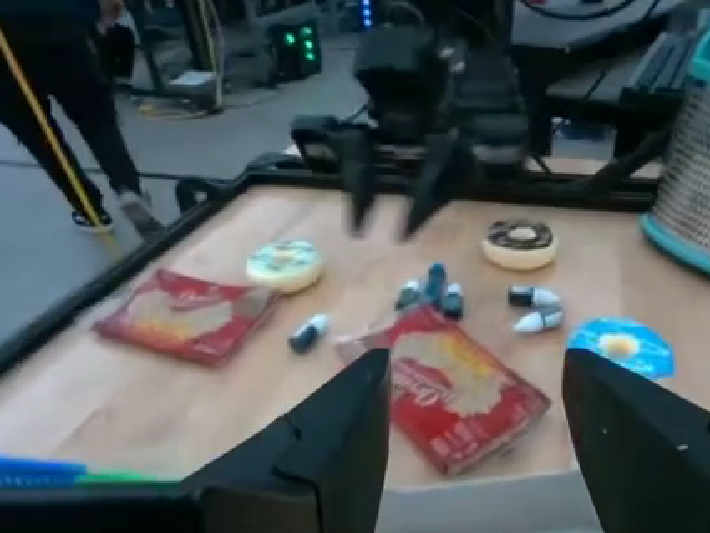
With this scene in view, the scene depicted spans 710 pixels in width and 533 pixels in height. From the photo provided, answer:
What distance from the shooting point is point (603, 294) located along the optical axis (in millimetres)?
518

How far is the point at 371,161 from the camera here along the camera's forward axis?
418mm

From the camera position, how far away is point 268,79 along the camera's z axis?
4.575 metres

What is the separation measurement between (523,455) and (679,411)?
0.331 m

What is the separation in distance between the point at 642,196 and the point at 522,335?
1.009 ft

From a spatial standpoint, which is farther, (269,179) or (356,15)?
(356,15)

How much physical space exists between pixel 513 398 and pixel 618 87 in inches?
27.88

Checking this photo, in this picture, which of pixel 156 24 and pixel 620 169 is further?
pixel 156 24

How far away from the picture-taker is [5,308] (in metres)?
2.230

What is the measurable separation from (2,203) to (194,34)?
78.30 inches

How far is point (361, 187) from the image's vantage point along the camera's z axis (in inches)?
16.17

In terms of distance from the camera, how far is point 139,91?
4.499 metres

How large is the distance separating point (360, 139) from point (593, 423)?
0.348 m

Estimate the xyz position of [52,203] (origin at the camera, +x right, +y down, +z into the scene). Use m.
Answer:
(-1.574, -0.333, 3.067)

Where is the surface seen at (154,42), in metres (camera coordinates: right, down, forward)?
(-1.503, -1.704, 4.348)

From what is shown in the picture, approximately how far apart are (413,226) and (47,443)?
1.091 feet

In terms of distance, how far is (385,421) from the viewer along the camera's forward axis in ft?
0.320

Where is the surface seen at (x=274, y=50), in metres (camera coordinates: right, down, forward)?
(-0.642, -1.778, 4.595)

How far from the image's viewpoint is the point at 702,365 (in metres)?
0.421

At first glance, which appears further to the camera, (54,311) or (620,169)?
(620,169)

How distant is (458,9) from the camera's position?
0.385 m

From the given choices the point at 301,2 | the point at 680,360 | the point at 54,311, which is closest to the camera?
the point at 680,360

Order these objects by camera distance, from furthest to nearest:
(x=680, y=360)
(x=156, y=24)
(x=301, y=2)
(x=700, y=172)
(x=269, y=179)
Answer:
1. (x=301, y=2)
2. (x=156, y=24)
3. (x=269, y=179)
4. (x=700, y=172)
5. (x=680, y=360)
